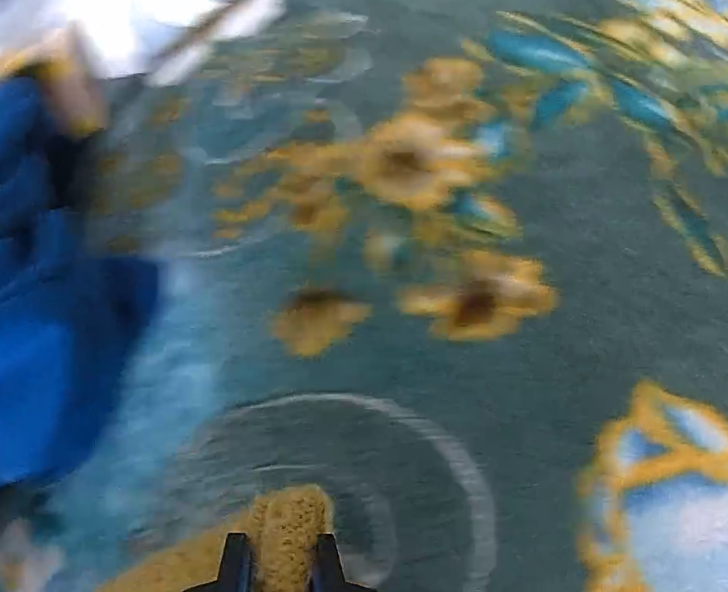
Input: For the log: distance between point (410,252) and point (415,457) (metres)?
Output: 0.06 metres
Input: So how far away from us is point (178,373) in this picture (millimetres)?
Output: 180 millimetres
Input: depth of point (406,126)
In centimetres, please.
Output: 17 centimetres
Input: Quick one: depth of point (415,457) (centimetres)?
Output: 13 centimetres
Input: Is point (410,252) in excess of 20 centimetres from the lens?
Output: no
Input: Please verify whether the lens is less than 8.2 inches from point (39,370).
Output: yes
